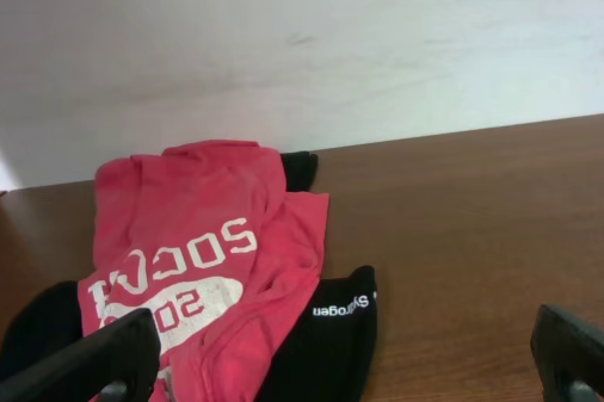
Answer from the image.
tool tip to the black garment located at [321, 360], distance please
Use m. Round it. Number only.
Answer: 0.20
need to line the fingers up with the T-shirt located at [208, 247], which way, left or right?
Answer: left
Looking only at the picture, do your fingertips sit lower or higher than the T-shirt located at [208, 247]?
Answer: lower
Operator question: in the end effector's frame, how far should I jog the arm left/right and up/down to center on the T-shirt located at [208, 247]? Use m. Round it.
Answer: 0.14 left; 0.14 down
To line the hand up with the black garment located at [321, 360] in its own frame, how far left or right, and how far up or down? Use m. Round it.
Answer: 0.02 left; 0.16 down
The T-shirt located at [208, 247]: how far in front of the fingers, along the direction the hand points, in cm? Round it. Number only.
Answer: 24
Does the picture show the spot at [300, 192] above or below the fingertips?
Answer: above
